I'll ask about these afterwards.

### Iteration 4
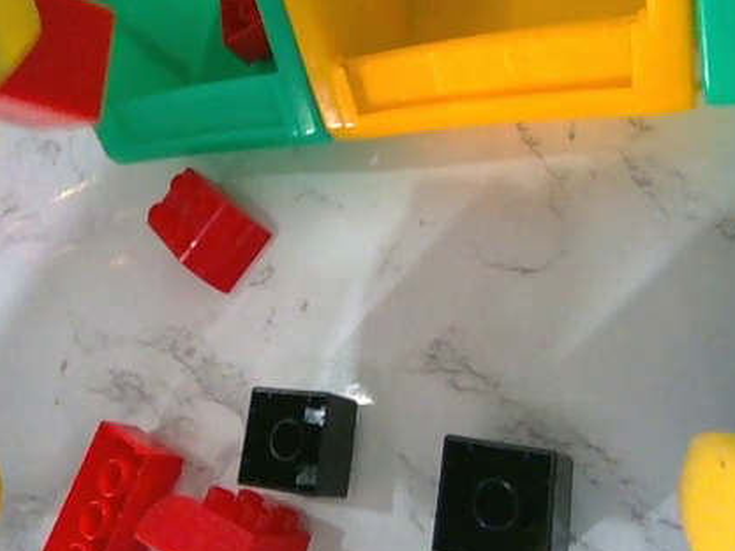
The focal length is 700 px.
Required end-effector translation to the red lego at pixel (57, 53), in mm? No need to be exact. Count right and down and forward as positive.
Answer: [-70, -34, 99]

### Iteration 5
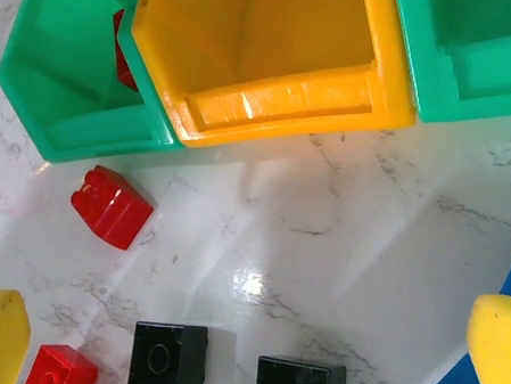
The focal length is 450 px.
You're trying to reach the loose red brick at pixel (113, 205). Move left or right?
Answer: left

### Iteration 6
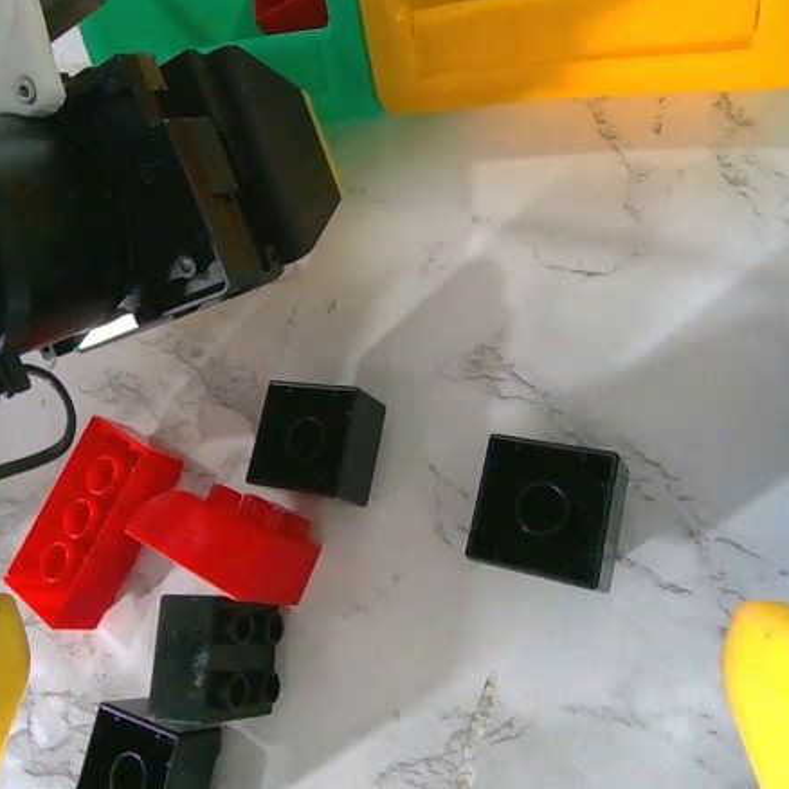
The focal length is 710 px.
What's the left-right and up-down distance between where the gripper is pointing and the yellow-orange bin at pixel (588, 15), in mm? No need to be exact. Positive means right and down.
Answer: [55, -78]

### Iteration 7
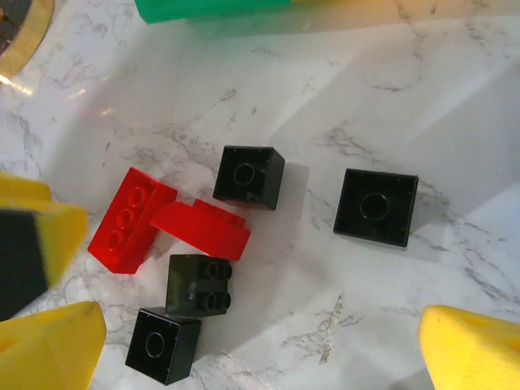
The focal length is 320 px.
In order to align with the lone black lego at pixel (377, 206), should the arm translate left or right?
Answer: right
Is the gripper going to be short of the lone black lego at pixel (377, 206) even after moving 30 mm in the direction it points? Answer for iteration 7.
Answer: yes
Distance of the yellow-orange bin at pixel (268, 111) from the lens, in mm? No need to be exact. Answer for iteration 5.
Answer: 211
